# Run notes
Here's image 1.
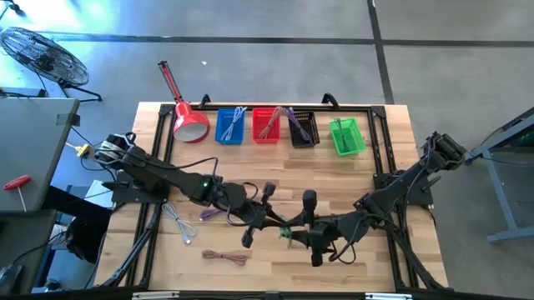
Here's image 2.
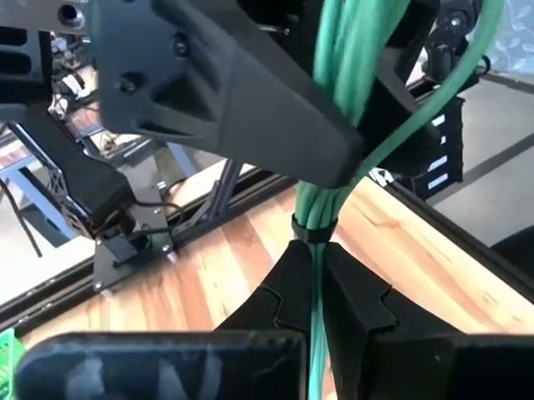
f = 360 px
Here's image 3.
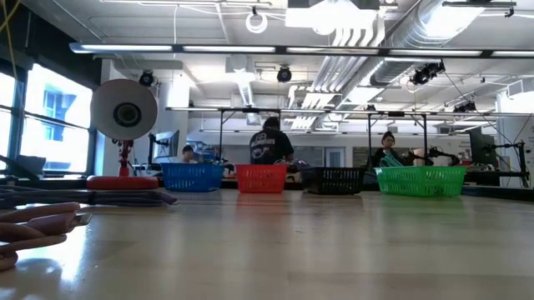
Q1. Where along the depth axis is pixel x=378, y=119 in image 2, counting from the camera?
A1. 9 cm

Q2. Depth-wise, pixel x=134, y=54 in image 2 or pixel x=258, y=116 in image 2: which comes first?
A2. pixel x=258, y=116 in image 2

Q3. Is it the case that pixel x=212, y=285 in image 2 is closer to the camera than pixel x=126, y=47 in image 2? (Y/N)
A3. N

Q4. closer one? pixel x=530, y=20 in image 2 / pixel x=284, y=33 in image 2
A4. pixel x=284, y=33 in image 2

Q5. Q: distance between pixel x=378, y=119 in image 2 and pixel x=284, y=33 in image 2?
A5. 6 cm

